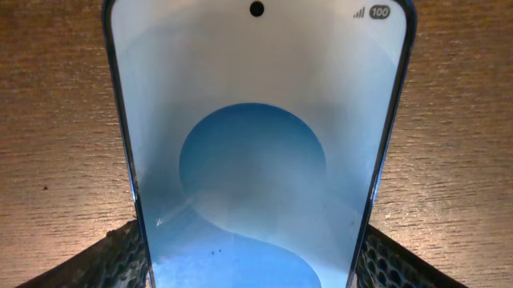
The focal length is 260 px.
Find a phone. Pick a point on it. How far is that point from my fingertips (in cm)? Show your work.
Where the fingertips would meet: at (254, 236), depth ≈ 9.5 cm
Phone: at (259, 81), depth ≈ 6.7 cm
Ahead = object depth - fingertip depth = 6.7 - 9.5 = -2.8 cm
Right of the fingertips ≈ 0.2 cm
Down from the fingertips ≈ -5.0 cm
Total distance = √(ahead² + right² + down²) = √((-2.8)² + 0.2² + (-5.0)²) = 5.7 cm
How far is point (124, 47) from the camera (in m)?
0.064
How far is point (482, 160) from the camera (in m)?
0.086
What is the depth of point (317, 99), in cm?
6.8
